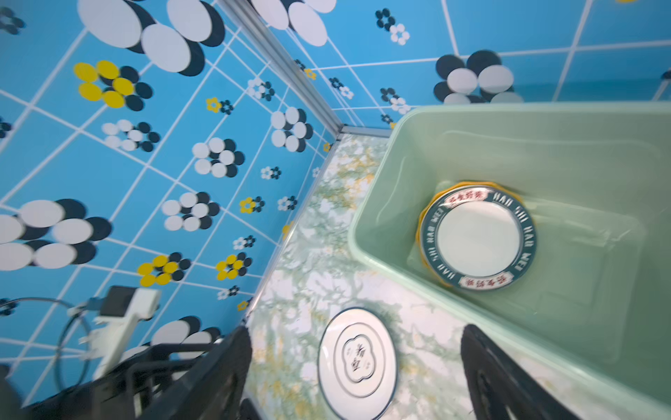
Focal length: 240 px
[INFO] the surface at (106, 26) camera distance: 41.3 cm
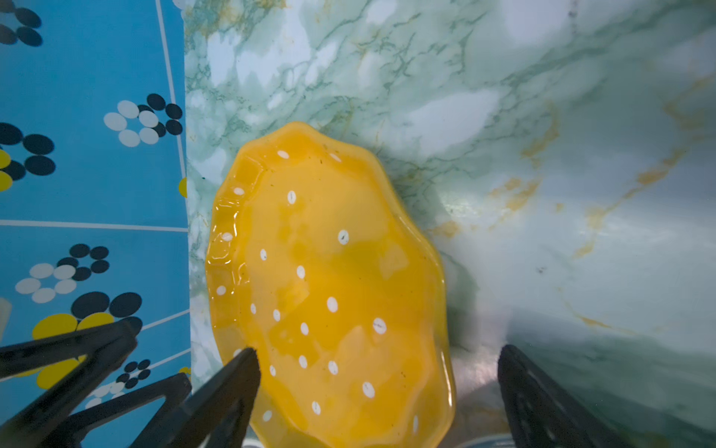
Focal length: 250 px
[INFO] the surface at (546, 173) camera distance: 9.5 cm
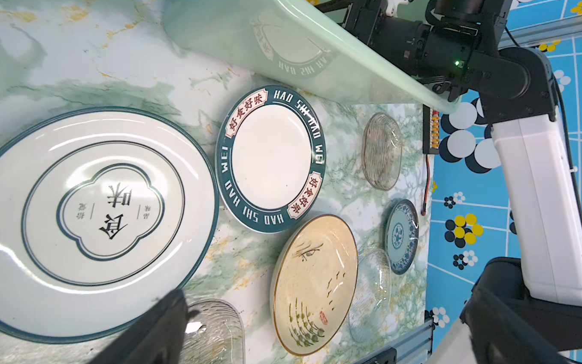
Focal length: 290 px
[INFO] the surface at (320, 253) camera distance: 47.3 cm
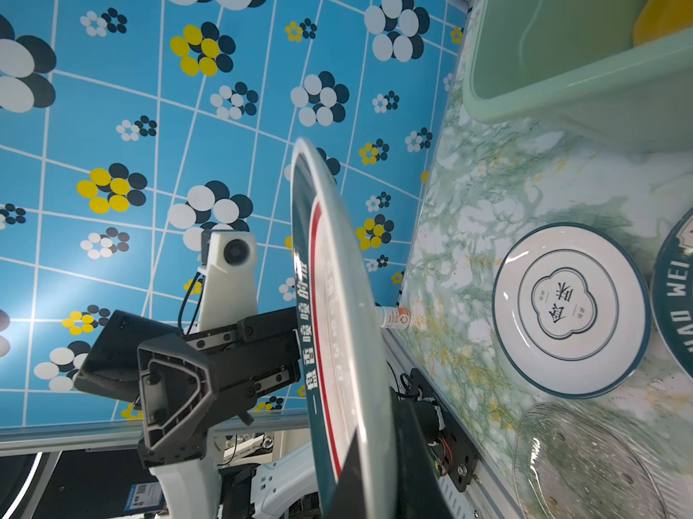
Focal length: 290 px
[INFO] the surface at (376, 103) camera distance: 63.6 cm
